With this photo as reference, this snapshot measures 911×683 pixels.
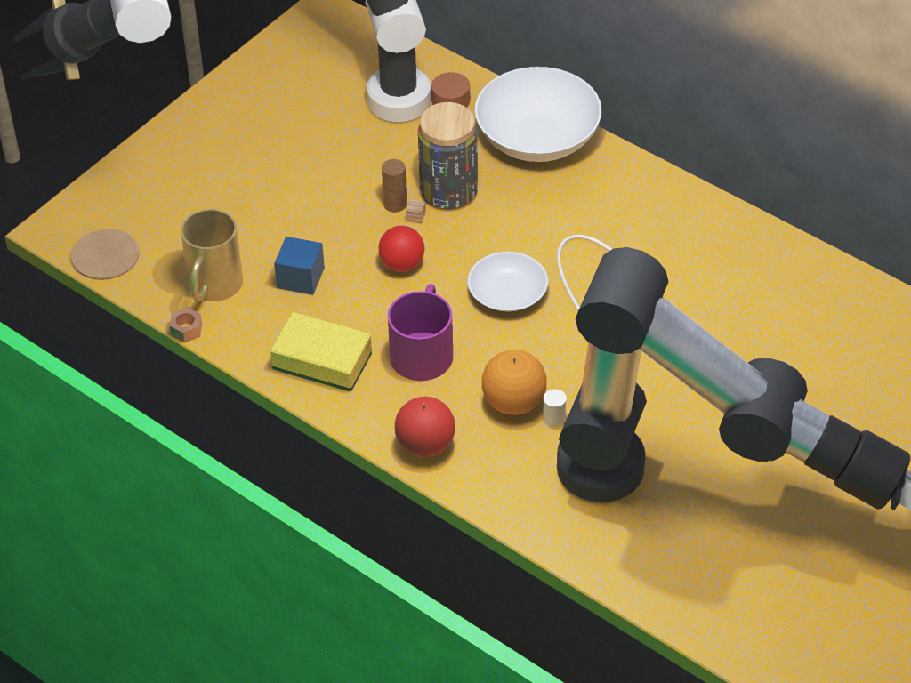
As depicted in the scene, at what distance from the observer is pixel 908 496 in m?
2.670

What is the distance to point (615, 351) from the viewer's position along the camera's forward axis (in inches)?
103.00

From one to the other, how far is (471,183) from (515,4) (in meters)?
0.443

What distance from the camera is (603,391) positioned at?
8.849 ft

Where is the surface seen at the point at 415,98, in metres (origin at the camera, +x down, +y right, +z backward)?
(-0.345, -0.056, -3.261)

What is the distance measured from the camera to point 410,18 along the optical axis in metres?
3.145

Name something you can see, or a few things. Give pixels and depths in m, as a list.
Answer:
- coaster (105, 254): 3.110 m
- nut (187, 331): 2.994 m

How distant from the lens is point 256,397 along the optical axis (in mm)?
2962

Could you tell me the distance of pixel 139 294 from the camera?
3.066 m

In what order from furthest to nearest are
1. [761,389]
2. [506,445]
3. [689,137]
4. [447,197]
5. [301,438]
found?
[301,438], [689,137], [447,197], [506,445], [761,389]

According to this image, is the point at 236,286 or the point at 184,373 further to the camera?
the point at 184,373

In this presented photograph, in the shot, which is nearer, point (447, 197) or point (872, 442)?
point (872, 442)

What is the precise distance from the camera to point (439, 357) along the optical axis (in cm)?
293.8

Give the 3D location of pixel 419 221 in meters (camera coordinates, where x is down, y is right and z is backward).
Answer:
(-0.164, -0.049, -3.142)

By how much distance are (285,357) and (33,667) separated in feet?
2.728

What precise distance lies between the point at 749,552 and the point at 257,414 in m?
1.273

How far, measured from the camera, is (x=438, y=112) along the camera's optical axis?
10.155 feet

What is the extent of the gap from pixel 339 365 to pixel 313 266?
0.562 ft
